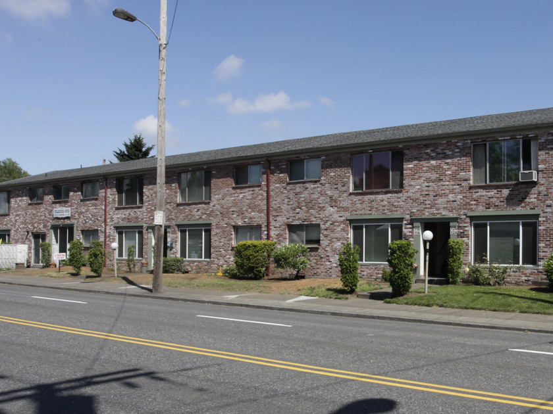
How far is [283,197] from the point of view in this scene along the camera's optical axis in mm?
27218

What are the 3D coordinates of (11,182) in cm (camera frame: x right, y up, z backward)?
(-1806, 170, -4366)

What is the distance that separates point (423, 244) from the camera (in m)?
22.7

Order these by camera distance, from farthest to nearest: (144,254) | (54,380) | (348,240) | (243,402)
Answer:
(144,254) → (348,240) → (54,380) → (243,402)

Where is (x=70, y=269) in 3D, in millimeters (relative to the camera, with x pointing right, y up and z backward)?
(-11559, -3516, -35522)

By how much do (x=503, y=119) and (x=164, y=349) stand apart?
1712cm

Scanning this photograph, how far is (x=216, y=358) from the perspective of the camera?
9.03 meters

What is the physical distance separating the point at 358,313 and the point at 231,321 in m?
3.79

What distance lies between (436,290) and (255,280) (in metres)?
9.03

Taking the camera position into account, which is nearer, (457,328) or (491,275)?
(457,328)

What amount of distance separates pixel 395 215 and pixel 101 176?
1923 centimetres

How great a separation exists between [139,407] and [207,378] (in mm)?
1358

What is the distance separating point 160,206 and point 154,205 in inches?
435

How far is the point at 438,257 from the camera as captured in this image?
2395 centimetres

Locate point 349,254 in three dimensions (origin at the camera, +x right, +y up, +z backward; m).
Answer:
(2.40, -1.57, -19.68)

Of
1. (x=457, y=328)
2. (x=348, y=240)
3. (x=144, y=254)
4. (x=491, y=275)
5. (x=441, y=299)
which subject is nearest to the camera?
(x=457, y=328)

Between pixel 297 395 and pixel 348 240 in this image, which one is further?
pixel 348 240

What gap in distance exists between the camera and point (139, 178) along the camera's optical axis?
112 ft

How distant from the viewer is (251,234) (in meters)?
28.6

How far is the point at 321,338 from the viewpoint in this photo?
1108 centimetres

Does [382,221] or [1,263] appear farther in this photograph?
[1,263]

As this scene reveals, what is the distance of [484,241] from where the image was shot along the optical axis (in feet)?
69.2

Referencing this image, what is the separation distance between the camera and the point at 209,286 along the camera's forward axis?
2446 centimetres
